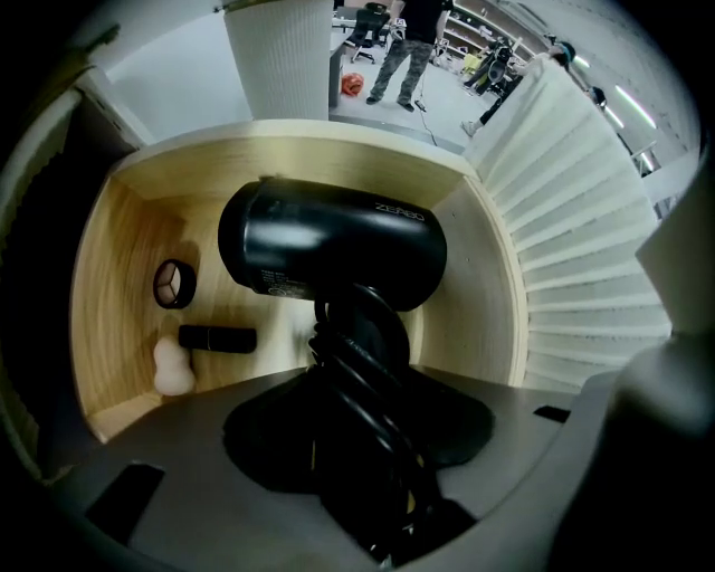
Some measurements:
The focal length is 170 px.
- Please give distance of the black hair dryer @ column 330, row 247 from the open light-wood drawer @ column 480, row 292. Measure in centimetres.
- roughly 9.2 cm
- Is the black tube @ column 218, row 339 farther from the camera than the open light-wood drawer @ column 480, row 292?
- yes
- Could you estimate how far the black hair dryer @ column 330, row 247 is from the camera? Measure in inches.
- roughly 3.3 in
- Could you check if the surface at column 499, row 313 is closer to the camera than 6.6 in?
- yes
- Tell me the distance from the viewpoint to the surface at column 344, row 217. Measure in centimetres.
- roughly 8.2 cm
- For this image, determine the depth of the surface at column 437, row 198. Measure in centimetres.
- roughly 9.8 cm
